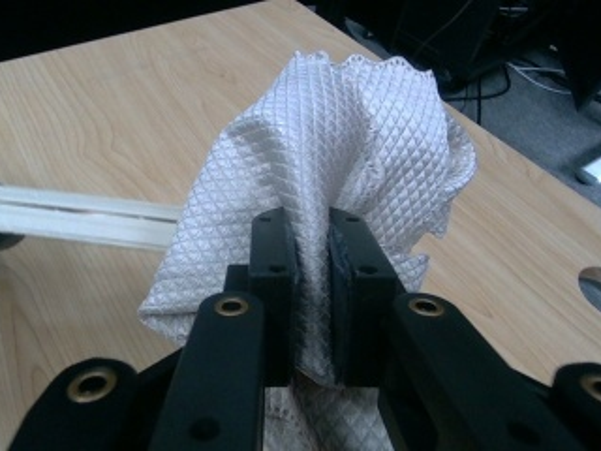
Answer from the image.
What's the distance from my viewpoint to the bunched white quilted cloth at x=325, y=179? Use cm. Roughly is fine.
10 centimeters or so.
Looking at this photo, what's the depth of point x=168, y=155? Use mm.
Approximately 374 millimeters.
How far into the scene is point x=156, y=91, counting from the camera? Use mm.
Approximately 432 millimeters.
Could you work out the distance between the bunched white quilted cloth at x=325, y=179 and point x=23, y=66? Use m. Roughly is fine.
Roughly 0.48 meters in a straight line.
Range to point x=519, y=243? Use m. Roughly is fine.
Around 0.37 meters.
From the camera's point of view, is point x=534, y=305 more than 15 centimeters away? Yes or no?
Yes
